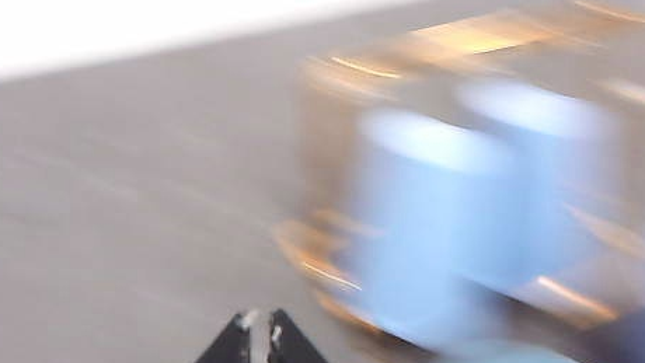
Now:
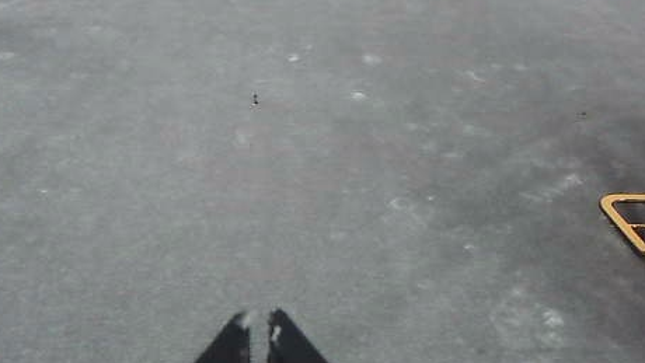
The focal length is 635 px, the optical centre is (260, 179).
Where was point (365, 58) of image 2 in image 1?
[109, 143]
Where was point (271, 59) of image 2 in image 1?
[27, 166]
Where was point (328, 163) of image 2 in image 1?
[93, 270]
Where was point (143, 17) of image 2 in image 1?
out of view
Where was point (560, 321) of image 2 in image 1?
hidden
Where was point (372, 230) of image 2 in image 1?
[135, 327]
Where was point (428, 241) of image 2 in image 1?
[177, 323]
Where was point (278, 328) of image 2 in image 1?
on the gripper
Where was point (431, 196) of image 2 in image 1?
[176, 279]
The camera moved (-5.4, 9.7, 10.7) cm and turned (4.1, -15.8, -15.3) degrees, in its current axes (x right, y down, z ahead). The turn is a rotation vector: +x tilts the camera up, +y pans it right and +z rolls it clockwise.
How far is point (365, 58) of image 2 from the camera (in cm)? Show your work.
Same point in image 1: (109, 143)
Lens distortion: small
With the camera's turn undone = (109, 143) rotated by (-4.1, 15.8, 15.3) degrees = (293, 174)
Shift in y = 174 − 58 = 116 px
Pixels from centre = 174 − 179 = -5 px
Depth = (focal length × move down − pixels from centre × move ahead) ÷ shift = (635 × 9.7 − (-5) × 10.7) ÷ 116 = (6159.5 − (-53.5)) ÷ 116 = 6213 ÷ 116 = 53.6 cm
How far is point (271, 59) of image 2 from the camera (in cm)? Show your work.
Same point in image 1: (27, 166)
Lens distortion: small
With the camera's turn undone = (27, 166) rotated by (-4.1, 15.8, 15.3) degrees = (215, 176)
Shift in y = 176 − 59 = 117 px
Pixels from centre = 176 − 179 = -3 px
Depth = (focal length × move down − pixels from centre × move ahead) ÷ shift = (635 × 9.7 − (-3) × 10.7) ÷ 117 = (6159.5 − (-32.1)) ÷ 117 = 6191.6 ÷ 117 = 52.9 cm
